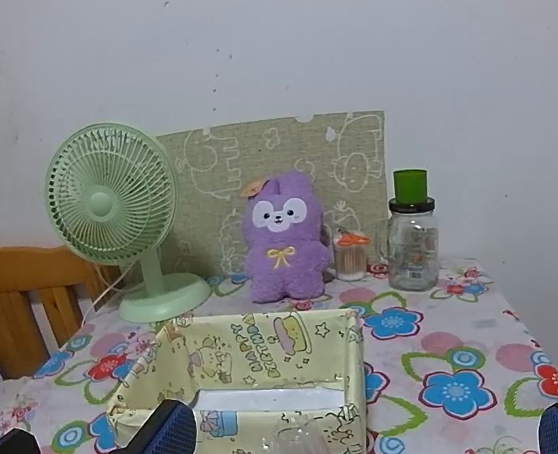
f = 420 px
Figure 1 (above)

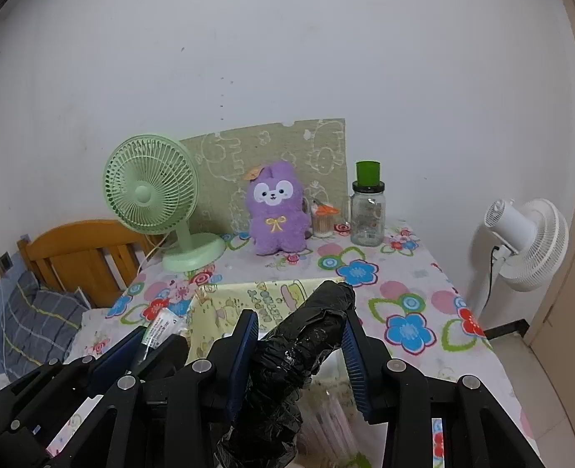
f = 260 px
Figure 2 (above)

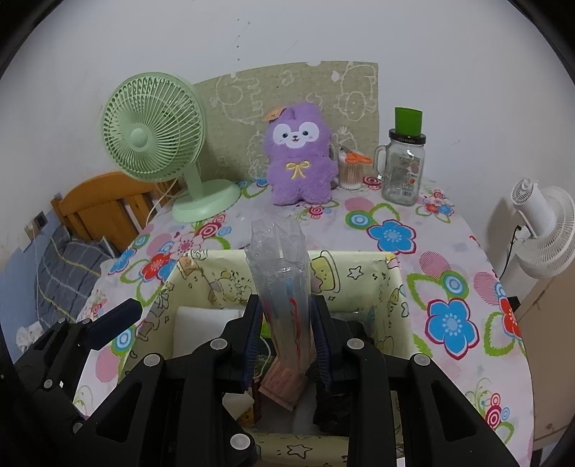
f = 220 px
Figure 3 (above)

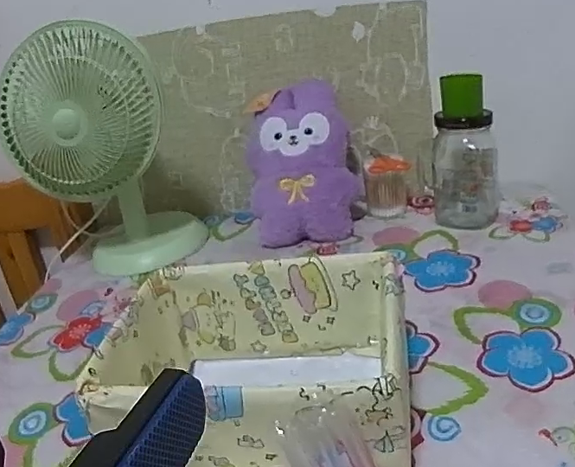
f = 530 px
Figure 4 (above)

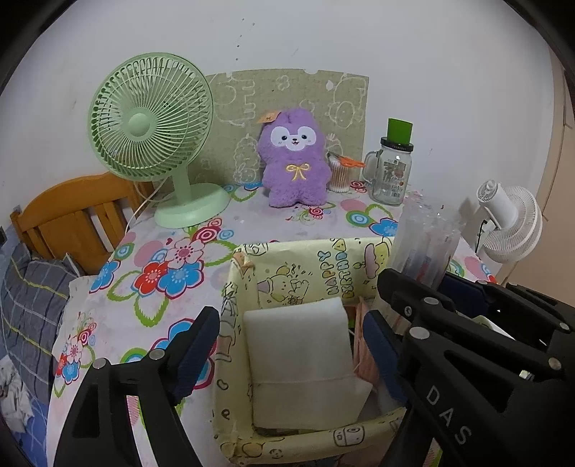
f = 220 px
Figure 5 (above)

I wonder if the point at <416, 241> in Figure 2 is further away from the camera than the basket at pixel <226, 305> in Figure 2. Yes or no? Yes
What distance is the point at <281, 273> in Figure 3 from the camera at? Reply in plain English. By my estimate, the point at <281, 273> in Figure 3 is 7.8 cm from the camera.
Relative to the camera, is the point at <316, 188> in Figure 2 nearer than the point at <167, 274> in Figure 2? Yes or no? No
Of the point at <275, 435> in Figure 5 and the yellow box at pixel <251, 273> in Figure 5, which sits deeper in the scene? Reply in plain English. Ranking the point at <275, 435> in Figure 5 and the yellow box at pixel <251, 273> in Figure 5 by depth, the farther comes out as the yellow box at pixel <251, 273> in Figure 5.
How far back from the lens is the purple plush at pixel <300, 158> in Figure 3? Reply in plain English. Relative to the camera, the purple plush at pixel <300, 158> in Figure 3 sits at a depth of 38.5 cm.
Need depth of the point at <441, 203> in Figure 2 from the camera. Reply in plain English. The estimated depth of the point at <441, 203> in Figure 2 from the camera is 65.3 cm.
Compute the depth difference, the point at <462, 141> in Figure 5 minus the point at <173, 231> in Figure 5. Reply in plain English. Along the viewing axis, the point at <462, 141> in Figure 5 lies beyond the point at <173, 231> in Figure 5 by 9.5 cm.
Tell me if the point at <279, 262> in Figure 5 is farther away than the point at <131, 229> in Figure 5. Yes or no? No
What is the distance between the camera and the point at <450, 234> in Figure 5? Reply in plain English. The camera sees the point at <450, 234> in Figure 5 at a depth of 8.6 cm.
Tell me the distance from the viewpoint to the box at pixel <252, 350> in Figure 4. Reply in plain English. Looking through the camera, the box at pixel <252, 350> in Figure 4 is about 43.6 cm away.
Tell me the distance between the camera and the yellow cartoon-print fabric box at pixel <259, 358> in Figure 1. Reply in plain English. Along the camera's viewing axis, the yellow cartoon-print fabric box at pixel <259, 358> in Figure 1 is 41.4 cm out.
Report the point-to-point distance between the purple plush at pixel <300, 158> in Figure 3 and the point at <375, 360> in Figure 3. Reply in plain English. The distance separating the purple plush at pixel <300, 158> in Figure 3 and the point at <375, 360> in Figure 3 is roughly 37.8 cm.
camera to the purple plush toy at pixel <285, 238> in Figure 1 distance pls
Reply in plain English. The purple plush toy at pixel <285, 238> in Figure 1 appears at a camera distance of 66.7 cm.
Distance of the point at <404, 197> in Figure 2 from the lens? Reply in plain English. Along the camera's viewing axis, the point at <404, 197> in Figure 2 is 65.7 cm out.
